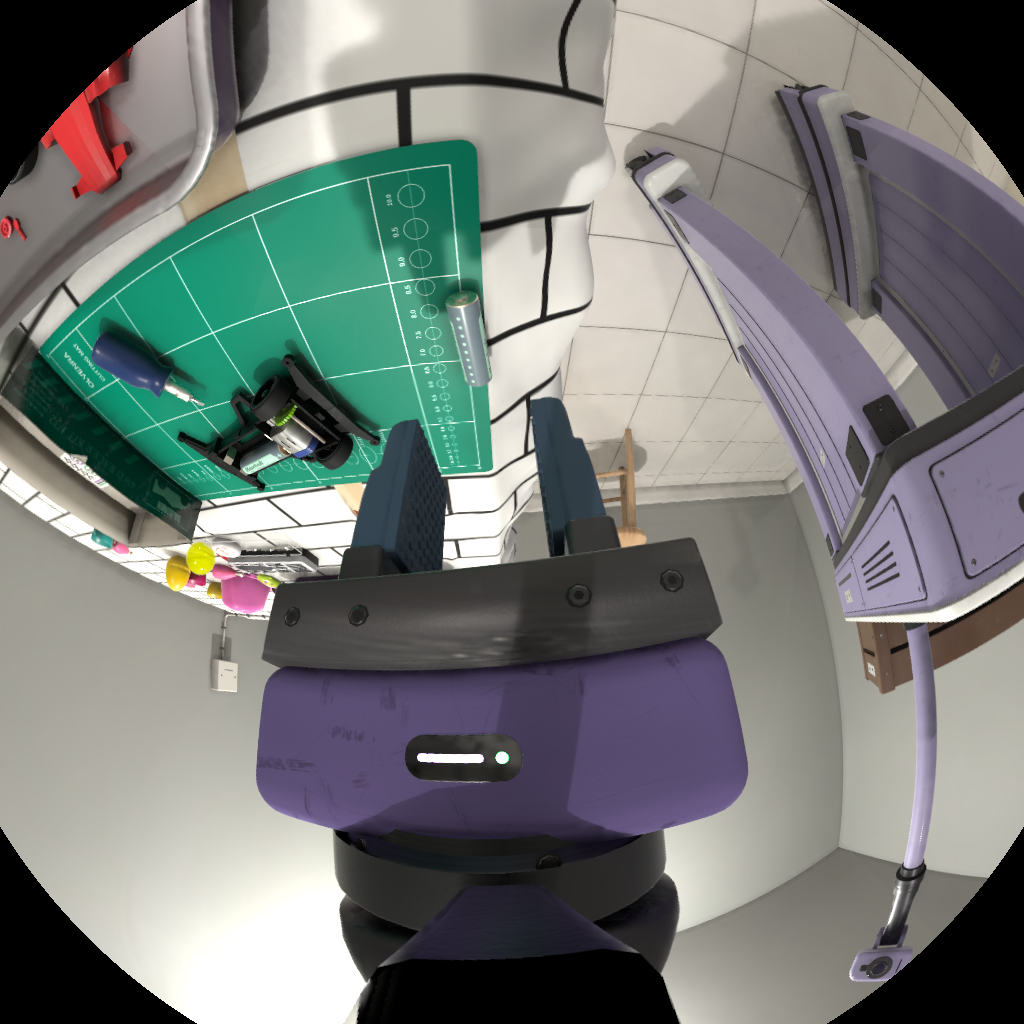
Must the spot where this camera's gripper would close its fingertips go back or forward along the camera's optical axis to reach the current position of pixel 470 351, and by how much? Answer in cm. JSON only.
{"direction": "forward", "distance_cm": 2.4}

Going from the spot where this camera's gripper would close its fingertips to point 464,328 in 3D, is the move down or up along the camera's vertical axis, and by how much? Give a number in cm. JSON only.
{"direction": "up", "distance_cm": 5.6}

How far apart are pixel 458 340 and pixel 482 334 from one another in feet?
0.04

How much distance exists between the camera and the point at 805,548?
1767 millimetres

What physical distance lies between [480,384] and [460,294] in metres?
0.05

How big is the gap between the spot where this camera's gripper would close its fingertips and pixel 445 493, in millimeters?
25

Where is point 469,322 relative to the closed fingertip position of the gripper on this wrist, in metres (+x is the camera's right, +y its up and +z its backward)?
(-0.008, 0.058, -0.010)

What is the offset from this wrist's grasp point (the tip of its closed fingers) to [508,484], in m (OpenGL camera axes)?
(0.007, 0.002, -0.190)

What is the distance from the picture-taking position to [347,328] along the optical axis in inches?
5.71

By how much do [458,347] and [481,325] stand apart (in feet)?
0.05

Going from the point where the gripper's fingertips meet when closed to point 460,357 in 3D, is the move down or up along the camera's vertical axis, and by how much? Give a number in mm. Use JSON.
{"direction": "up", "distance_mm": 50}

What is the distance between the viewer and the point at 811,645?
59.07 inches

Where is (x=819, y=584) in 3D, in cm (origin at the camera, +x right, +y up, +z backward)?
(191.5, -45.1, -165.4)

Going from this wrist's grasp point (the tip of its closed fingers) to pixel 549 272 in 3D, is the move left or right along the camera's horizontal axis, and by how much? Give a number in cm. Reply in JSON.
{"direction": "right", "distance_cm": 3.0}

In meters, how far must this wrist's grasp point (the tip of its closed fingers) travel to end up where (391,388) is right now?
0.09

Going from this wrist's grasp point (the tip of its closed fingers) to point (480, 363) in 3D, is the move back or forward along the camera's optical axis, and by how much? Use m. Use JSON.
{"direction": "forward", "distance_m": 0.032}

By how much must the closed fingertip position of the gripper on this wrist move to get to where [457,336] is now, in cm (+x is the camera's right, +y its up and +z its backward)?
(-1.4, 5.5, -1.8)

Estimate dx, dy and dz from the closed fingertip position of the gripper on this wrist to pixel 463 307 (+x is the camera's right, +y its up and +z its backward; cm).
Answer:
(-1.0, 6.1, -0.2)

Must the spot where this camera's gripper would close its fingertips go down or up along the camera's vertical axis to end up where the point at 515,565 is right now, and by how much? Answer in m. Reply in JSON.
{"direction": "down", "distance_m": 0.033}

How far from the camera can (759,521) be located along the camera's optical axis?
1848 millimetres
